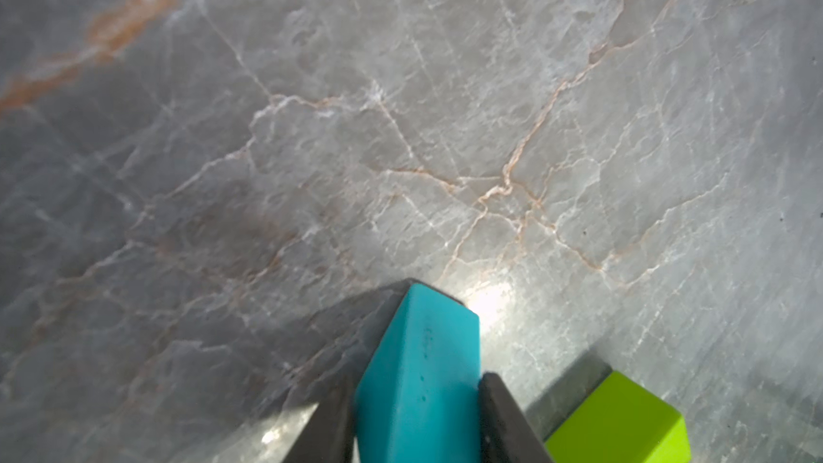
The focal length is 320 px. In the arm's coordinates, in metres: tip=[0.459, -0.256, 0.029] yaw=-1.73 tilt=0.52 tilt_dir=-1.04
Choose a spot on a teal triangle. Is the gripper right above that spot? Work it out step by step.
Teal triangle: at (417, 416)
Where the gripper would land: (408, 393)
Offset right in the image ≈ -0.005 m (measured parallel to the ground, though from here the point appears right of the landing spot)
Offset up in the image ≈ 0.007 m (measured parallel to the ground, though from here the point appears below the landing spot)
Image right, in the arm's axes = (cos(yaw), sin(yaw)) = (cos(-1.73), sin(-1.73)) = (-0.159, -0.987)
Image up, in the arm's axes = (-sin(yaw), cos(yaw)) = (0.987, -0.159)
Move = offset right × image right + offset up × image up = -0.005 × (-0.159, -0.987) + 0.007 × (0.987, -0.159) = (0.008, 0.004) m
New position = tip + move = (0.459, -0.256) + (0.008, 0.004) = (0.467, -0.252) m
Distance to move = √(0.008² + 0.004²) = 0.009 m
Lined up (within 0.02 m)? 0.009 < 0.02, so yes
